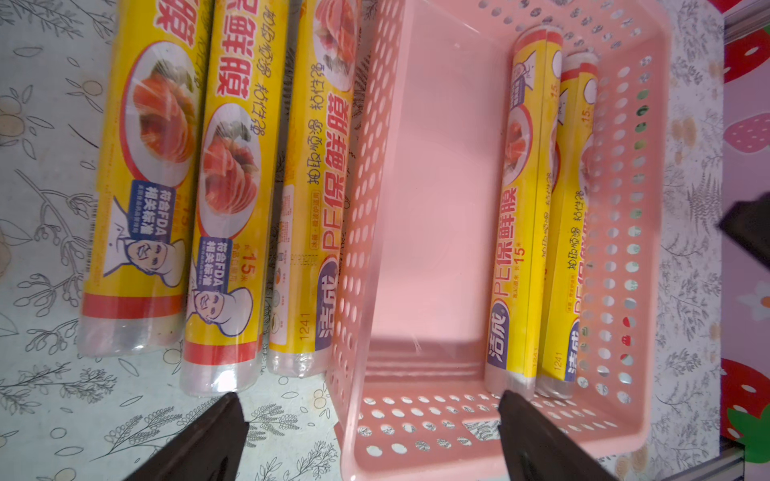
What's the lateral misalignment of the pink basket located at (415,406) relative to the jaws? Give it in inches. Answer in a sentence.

To line the gripper up with the pink basket located at (415,406), it needs to move 1.1 in to the right.

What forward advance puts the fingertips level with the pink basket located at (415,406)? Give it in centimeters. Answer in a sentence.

Along where the gripper points, the separation between its tips and the pink basket located at (415,406) is 5.8 cm.

